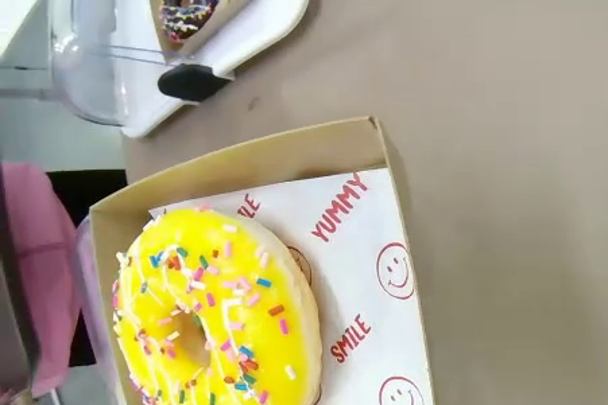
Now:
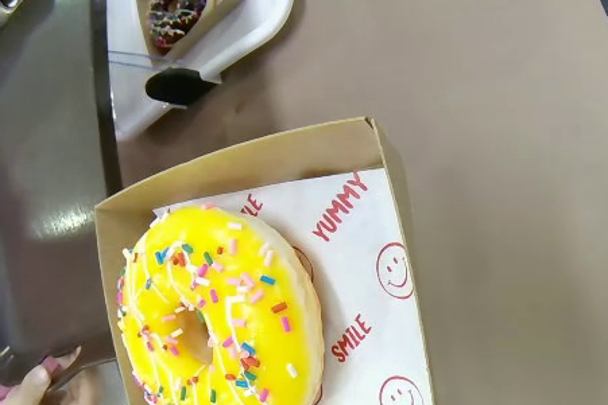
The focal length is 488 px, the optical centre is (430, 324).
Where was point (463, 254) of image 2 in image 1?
[478, 256]
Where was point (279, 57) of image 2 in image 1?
[294, 54]
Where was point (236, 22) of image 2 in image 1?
[250, 18]
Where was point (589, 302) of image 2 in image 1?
[604, 305]
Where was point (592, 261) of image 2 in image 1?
[607, 265]
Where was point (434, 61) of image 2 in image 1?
[451, 61]
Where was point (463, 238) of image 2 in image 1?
[478, 240]
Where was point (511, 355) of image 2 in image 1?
[525, 357]
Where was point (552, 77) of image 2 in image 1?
[569, 79]
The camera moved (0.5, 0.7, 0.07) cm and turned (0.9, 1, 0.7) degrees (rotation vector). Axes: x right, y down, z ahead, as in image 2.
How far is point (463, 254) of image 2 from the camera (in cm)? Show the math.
Match in image 1: (478, 256)
Lens distortion: small
Corrected for the turn = (478, 256) rotated by (-0.9, -1, -0.7) degrees = (469, 263)
Parallax in y = 263 - 254 = 9 px, too small to triangulate
Estimated depth ≈ 40.2 cm
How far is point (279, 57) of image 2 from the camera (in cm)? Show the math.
Match in image 1: (294, 54)
Lens distortion: too large to triangulate
Estimated depth ≈ 41.5 cm
